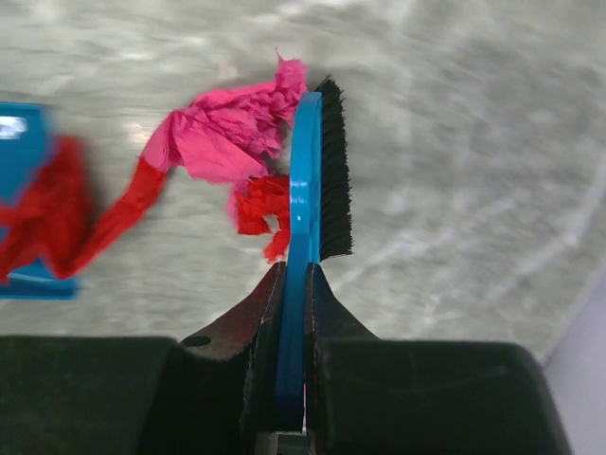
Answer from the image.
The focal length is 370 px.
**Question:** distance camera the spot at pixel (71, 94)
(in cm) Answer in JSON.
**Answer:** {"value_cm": 19.2}

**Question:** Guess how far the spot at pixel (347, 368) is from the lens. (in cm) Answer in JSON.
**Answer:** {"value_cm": 3.2}

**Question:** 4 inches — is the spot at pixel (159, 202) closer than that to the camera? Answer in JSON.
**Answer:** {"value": false}

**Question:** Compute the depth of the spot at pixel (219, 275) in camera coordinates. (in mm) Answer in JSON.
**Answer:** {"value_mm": 250}

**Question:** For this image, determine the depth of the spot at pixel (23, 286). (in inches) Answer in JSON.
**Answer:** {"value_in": 9.6}

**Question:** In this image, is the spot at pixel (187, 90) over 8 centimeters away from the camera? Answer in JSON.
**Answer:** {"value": true}

